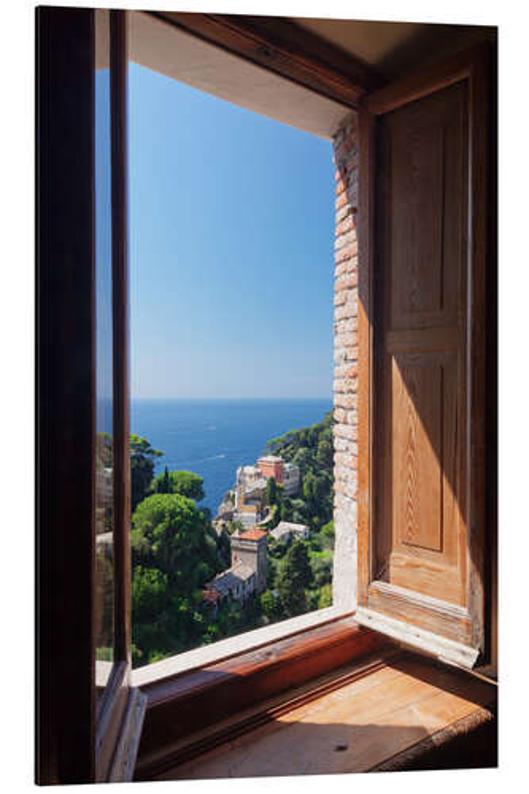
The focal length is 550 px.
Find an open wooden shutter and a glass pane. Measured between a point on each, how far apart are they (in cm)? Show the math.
Open wooden shutter: pixel (423, 356), depth ≈ 131.9 cm
Glass pane: pixel (100, 353), depth ≈ 89.6 cm
Offset in the image plane ≈ 65.3 cm
Depth offset = 131.9 − 89.6 = 42.3 cm
Total distance = √(offset in the image plane² + depth offset²) = √(65.3² + 42.3²) = 77.8 cm
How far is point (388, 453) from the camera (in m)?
1.387
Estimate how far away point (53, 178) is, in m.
0.759
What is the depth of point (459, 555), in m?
1.254
